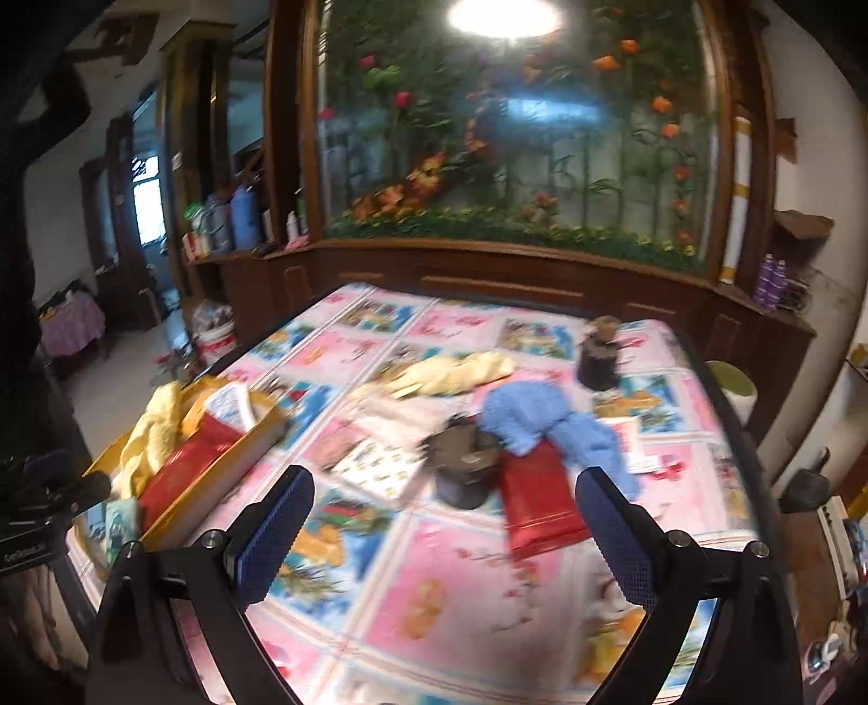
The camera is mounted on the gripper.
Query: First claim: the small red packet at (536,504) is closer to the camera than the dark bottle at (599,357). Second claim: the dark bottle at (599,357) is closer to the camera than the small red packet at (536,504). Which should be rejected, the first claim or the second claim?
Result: the second claim
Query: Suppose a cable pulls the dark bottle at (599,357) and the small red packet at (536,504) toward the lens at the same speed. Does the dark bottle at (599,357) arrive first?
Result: no
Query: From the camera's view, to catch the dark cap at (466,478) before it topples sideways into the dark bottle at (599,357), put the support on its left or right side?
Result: right
